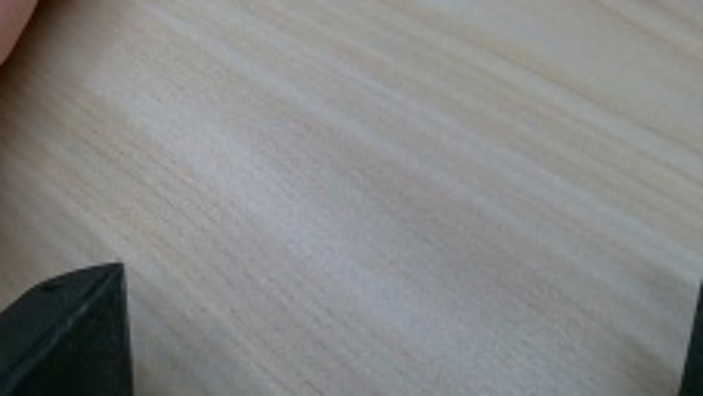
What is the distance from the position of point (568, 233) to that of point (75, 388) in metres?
0.08

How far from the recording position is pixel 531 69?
0.14 metres

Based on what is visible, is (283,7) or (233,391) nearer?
(233,391)

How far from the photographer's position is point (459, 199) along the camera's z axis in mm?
121

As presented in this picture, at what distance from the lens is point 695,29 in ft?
0.47

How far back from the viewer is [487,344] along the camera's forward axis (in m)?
0.11

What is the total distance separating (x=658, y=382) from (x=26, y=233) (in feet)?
0.35

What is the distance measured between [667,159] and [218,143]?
0.08 meters

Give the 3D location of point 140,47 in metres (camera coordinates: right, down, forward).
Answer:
(-0.043, -0.030, 0.139)

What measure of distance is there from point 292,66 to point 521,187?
5.1 cm

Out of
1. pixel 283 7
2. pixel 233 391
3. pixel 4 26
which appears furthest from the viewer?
pixel 283 7

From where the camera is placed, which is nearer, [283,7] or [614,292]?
[614,292]

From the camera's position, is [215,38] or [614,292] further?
[215,38]

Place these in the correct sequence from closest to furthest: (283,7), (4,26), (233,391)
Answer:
1. (233,391)
2. (4,26)
3. (283,7)

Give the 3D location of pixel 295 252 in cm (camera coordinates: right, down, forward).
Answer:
(-0.9, 0.9, 11.4)

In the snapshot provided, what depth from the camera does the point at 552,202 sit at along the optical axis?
0.396ft

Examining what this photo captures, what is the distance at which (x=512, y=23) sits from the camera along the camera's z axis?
14.4 cm

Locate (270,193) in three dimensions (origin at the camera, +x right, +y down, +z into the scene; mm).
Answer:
(-14, -1, 121)

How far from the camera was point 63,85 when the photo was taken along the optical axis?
0.439 ft

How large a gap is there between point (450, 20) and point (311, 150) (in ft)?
0.14

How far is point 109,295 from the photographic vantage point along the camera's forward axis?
0.08 m

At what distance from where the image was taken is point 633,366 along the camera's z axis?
0.343ft
